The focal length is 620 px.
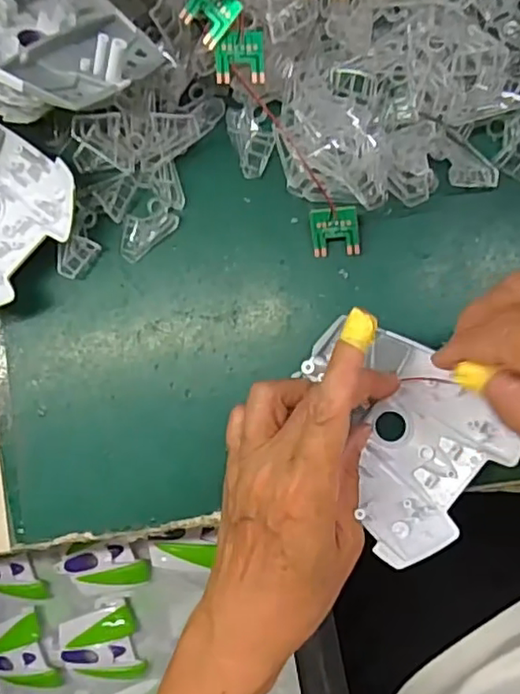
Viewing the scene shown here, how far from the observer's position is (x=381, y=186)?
0.320 metres

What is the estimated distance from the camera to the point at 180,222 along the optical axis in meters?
0.358

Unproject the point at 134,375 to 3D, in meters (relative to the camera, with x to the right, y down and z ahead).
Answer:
(-0.073, 0.017, 0.360)

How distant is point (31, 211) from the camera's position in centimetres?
36.0

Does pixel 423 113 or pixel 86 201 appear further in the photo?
pixel 86 201

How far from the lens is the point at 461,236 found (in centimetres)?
33.0

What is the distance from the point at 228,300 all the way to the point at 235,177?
0.069m

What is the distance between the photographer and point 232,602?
0.284 m

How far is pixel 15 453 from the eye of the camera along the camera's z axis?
0.369m

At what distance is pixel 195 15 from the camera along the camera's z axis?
12.50 inches

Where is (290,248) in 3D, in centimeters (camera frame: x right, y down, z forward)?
(1.7, -5.5, 34.7)

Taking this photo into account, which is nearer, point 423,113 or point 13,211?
point 423,113

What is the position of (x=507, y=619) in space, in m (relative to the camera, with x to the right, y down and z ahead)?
(0.165, 0.182, 0.415)

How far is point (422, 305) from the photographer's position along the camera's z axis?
1.086ft

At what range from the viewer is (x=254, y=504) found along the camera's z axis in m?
0.282

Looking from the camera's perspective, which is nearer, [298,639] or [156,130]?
[298,639]

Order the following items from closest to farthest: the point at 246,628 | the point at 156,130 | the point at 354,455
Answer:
1. the point at 246,628
2. the point at 354,455
3. the point at 156,130

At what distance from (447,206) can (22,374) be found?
0.851 ft

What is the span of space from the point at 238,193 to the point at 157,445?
149 millimetres

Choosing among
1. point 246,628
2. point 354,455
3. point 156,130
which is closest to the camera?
point 246,628

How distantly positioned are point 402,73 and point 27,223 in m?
0.216

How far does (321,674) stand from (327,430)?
0.628 feet

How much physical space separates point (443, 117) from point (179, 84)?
0.141 metres
